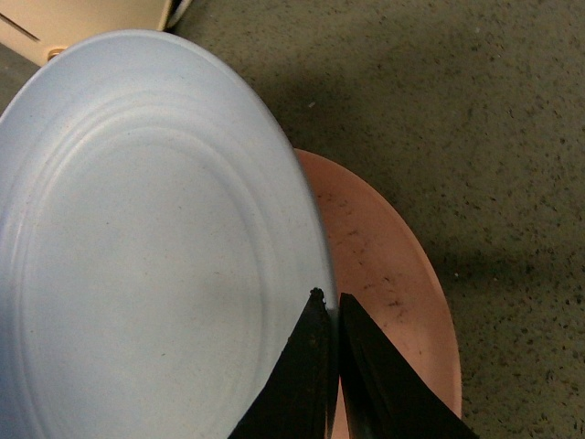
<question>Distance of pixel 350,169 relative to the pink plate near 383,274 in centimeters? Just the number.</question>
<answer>7.0</answer>
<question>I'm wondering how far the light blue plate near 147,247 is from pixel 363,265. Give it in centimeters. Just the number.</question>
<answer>9.7</answer>
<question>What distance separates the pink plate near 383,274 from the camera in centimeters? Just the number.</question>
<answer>16.7</answer>
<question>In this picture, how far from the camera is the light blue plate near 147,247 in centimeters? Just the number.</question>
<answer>15.2</answer>
